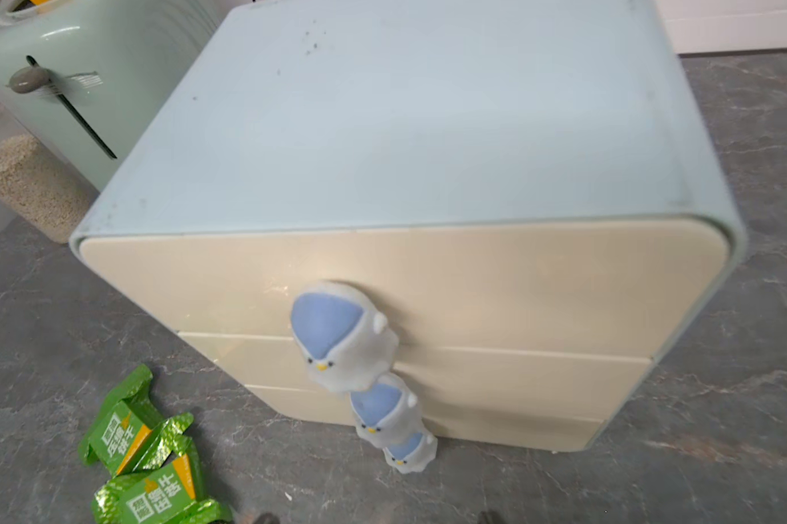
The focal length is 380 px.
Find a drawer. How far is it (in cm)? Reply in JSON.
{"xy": [405, 141], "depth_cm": 9.7}
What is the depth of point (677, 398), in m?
0.201
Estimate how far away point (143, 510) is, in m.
0.214
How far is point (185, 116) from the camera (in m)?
0.134
